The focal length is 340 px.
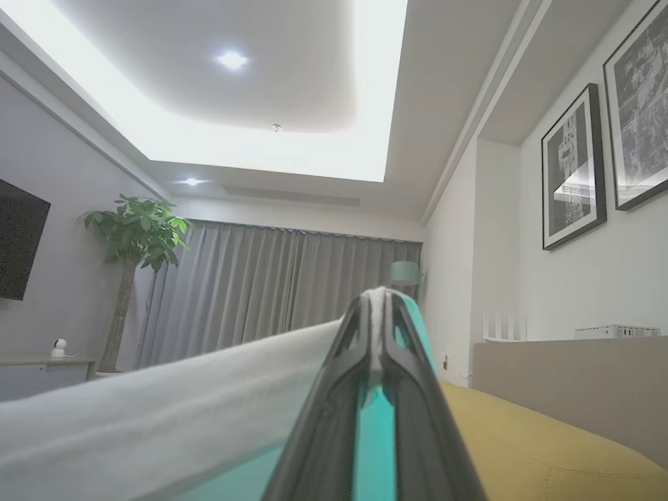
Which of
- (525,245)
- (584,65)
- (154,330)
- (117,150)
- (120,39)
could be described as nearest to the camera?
(584,65)

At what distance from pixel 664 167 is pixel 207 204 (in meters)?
4.10

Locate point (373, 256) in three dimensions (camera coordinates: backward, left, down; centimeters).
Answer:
(-391.1, -45.2, 6.9)

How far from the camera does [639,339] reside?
64.2 centimetres

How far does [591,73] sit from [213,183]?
3.52 metres

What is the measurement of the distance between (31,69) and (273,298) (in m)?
2.58

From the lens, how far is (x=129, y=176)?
366.0 centimetres

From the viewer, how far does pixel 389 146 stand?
2727 millimetres

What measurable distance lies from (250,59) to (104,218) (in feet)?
6.26

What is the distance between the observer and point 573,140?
4.579 ft

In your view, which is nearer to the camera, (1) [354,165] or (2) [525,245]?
(2) [525,245]

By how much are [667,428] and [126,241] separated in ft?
11.84

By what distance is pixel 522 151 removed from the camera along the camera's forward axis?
2.01 meters

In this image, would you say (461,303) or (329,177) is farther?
(329,177)

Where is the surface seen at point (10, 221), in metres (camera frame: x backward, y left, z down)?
(-2.400, 2.090, -0.183)

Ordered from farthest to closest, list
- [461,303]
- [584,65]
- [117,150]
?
[117,150]
[461,303]
[584,65]

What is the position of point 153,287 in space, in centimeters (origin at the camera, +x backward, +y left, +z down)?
(-398.3, 197.6, 41.9)

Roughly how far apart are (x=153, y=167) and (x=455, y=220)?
10.240 ft

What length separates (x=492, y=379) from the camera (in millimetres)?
1410

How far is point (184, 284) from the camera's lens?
3.97 meters

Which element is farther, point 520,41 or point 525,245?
point 525,245

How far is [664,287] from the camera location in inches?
33.98

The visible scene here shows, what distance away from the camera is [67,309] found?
9.475 feet
